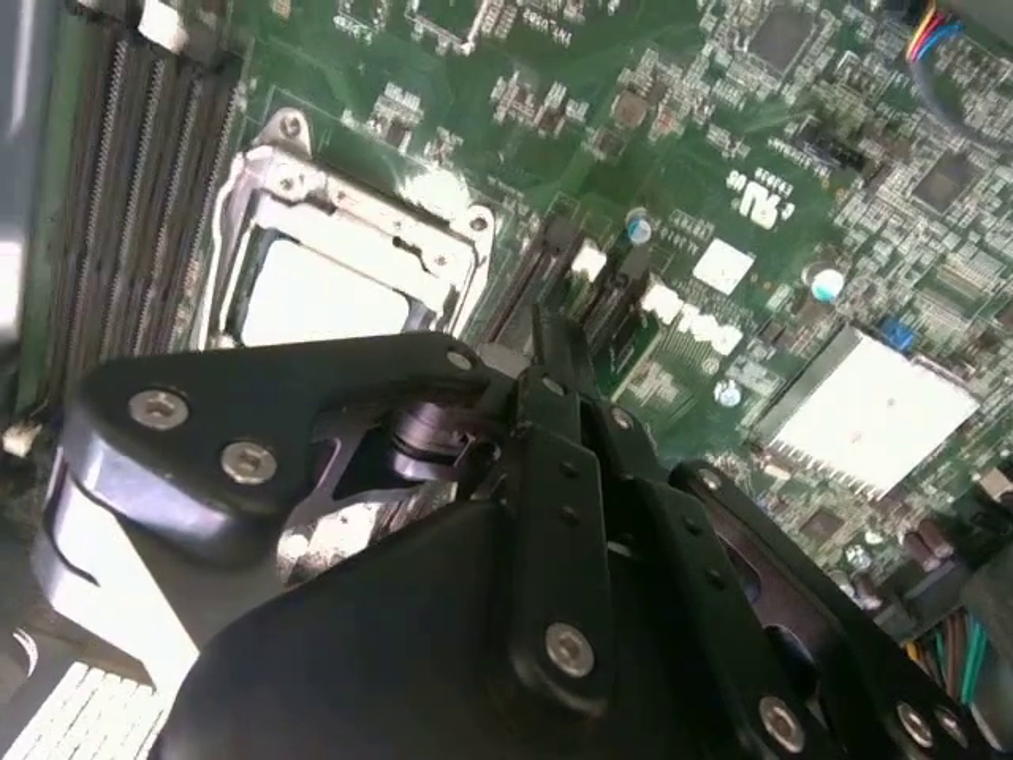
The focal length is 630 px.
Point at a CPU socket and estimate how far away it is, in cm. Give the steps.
Pixel: (341, 285)
Edges: (213, 223), (487, 265)
Apparent size = √((487 − 213)² + (265 − 223)²) = 277 px
Actual size ≈ 7.9 cm
Distance = focal length × actual size / apparent size = 630 × 7.9 / 277 = 18.0 cm
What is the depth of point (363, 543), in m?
0.241
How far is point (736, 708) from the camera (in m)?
0.065
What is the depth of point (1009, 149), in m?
0.156
